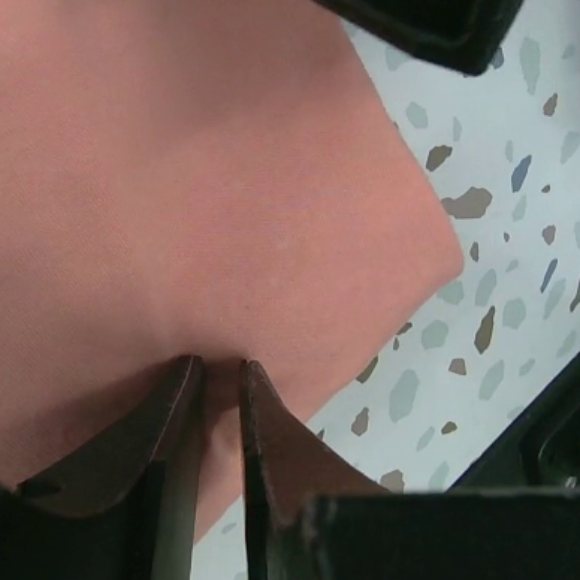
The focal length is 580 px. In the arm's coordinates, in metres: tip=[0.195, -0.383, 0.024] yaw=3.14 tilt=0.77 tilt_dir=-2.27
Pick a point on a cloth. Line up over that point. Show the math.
Cloth: at (73, 156)
Where the gripper would land: (219, 370)
Gap right in the picture ≈ -0.034 m
Gap up in the picture ≈ 0.055 m
Picture right, in the arm's axes = (cos(yaw), sin(yaw)) = (cos(3.14), sin(3.14)) = (-1.000, 0.002)
Picture up, in the arm's axes = (-sin(yaw), cos(yaw)) = (-0.002, -1.000)
Move = gap right × picture right + gap up × picture up = -0.034 × (-1.000, 0.002) + 0.055 × (-0.002, -1.000) = (0.034, -0.055) m
Target = tip + move = (0.195, -0.383) + (0.034, -0.055) = (0.229, -0.438) m
Length of the move = √(0.034² + (-0.055)²) = 0.065 m
Lined up to begin with (within 0.02 m)? 0.065 ≥ 0.02, so no
